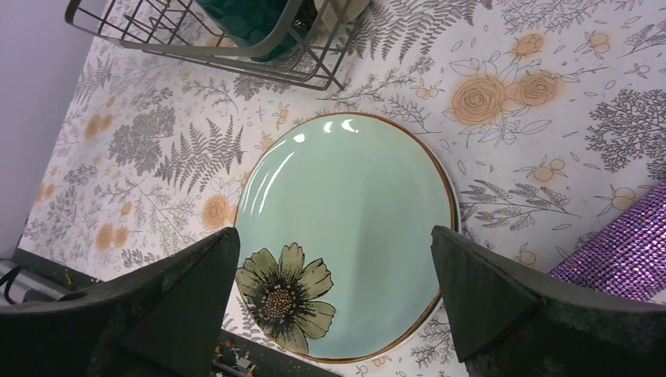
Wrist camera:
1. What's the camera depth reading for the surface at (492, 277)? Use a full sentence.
Relative to the camera, the surface at (492, 277) sits at a depth of 90 millimeters.
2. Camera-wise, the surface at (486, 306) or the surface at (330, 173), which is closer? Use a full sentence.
Depth-wise, of the surface at (486, 306) and the surface at (330, 173), the nearer is the surface at (486, 306).
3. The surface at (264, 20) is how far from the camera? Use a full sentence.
The z-distance from the camera to the surface at (264, 20) is 318 millimeters.
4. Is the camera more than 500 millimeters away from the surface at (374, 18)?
no
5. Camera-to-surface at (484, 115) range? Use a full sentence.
In camera coordinates, the surface at (484, 115) has a depth of 267 millimeters.
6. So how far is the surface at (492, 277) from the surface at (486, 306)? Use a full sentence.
The estimated distance from the surface at (486, 306) to the surface at (492, 277) is 10 millimeters.
